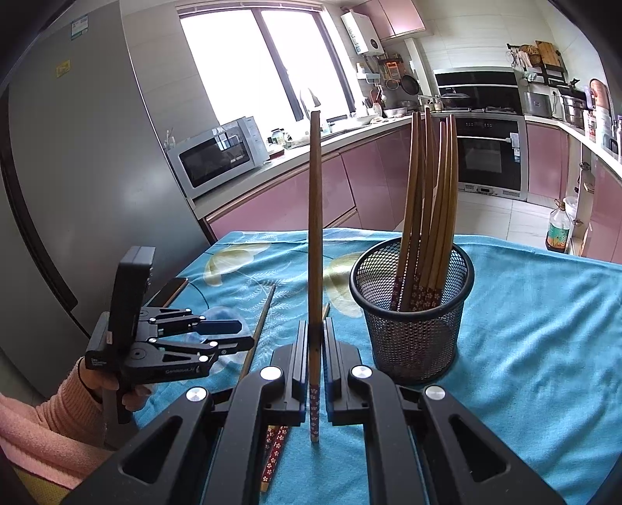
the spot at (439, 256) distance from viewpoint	16 cm
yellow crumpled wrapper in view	no
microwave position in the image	(217, 153)
